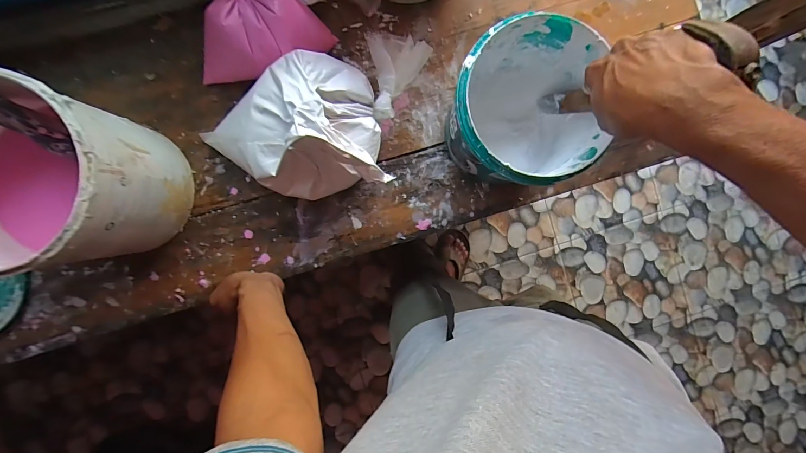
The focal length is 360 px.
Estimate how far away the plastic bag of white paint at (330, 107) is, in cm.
44.2
